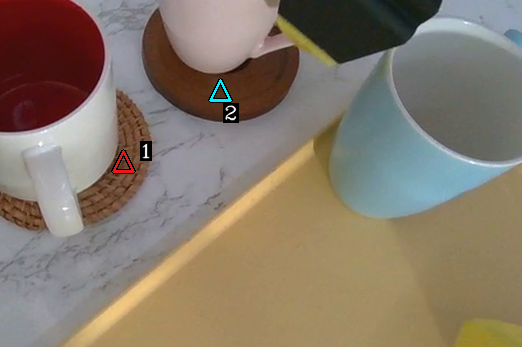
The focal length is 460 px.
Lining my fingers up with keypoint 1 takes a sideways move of 62 mm to the left.
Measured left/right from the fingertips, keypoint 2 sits 4 mm to the left.
